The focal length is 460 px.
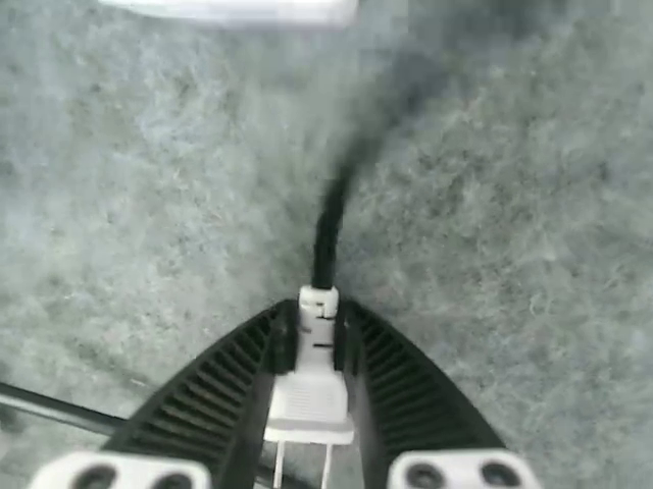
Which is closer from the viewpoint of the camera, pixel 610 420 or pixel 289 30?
pixel 289 30

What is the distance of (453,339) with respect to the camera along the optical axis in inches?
4.81

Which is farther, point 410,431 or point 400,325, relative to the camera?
point 400,325

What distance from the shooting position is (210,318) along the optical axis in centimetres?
12.1

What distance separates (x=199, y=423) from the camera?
0.274 feet

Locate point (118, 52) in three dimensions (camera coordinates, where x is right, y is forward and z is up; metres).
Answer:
(-0.050, 0.105, 0.044)

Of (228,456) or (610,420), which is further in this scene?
(610,420)

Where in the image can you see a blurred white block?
(236, 9)

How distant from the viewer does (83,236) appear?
4.57 inches

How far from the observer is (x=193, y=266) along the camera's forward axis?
0.118 metres

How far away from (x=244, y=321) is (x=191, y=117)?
0.173 ft

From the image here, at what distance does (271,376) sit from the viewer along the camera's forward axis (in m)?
0.111

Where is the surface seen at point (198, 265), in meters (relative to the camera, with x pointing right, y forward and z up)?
(-0.035, 0.118, -0.005)

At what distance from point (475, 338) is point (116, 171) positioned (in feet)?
0.329

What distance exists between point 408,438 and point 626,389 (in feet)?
0.261

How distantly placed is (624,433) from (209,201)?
5.11 inches

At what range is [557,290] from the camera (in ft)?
0.388

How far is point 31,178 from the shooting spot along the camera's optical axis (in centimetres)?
11.2
